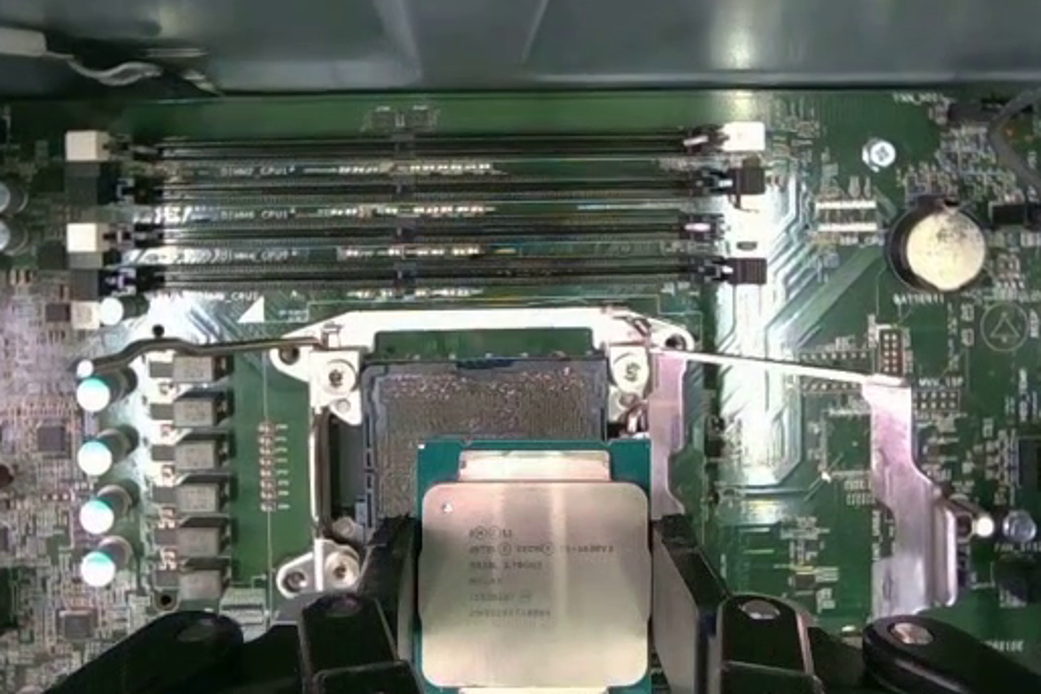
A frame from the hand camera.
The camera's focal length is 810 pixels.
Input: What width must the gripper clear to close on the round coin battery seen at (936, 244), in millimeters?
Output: Something like 23 millimeters.
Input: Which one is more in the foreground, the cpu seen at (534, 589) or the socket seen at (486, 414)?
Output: That would be the cpu.
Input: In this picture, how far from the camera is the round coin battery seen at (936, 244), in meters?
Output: It's roughly 0.195 meters from the lens.
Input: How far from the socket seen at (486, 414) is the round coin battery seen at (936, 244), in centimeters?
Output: It comes to 11.7 centimeters.
